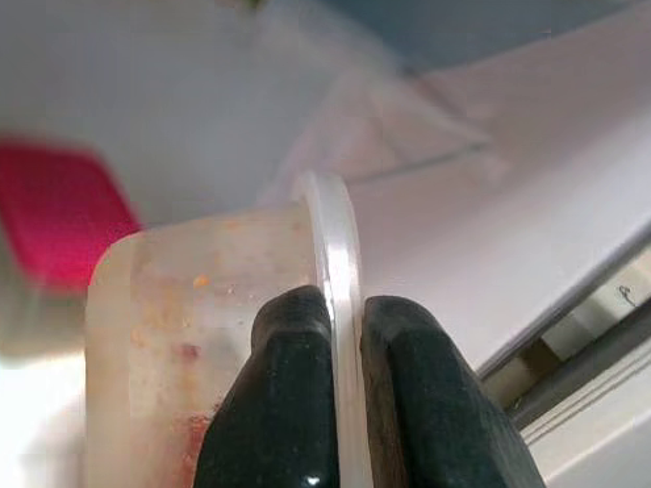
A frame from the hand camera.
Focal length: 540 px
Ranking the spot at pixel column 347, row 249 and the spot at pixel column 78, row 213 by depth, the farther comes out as the spot at pixel column 78, row 213.
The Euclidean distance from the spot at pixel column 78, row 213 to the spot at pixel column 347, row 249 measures 20.6 centimeters.
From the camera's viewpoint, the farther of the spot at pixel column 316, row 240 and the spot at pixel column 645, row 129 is the spot at pixel column 645, row 129.
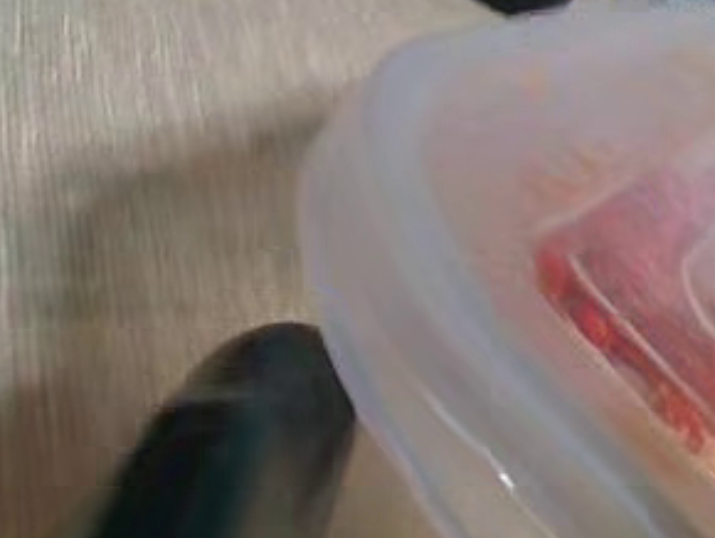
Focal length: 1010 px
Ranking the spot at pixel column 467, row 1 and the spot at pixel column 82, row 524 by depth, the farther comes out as the spot at pixel column 467, row 1.
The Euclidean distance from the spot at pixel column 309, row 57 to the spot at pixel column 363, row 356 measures 14.3 centimeters.
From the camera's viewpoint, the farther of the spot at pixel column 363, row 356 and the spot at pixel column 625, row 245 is the spot at pixel column 625, row 245.
